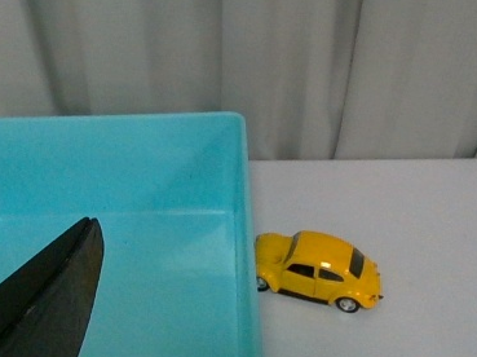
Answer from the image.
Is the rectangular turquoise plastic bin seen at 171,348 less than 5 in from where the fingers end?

nope

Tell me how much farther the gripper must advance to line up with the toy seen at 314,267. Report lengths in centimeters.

~19.4 cm

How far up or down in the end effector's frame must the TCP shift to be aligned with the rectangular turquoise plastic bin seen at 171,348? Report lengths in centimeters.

down 25.0 cm

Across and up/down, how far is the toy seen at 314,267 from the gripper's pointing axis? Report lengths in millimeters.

right 35 mm, then down 217 mm

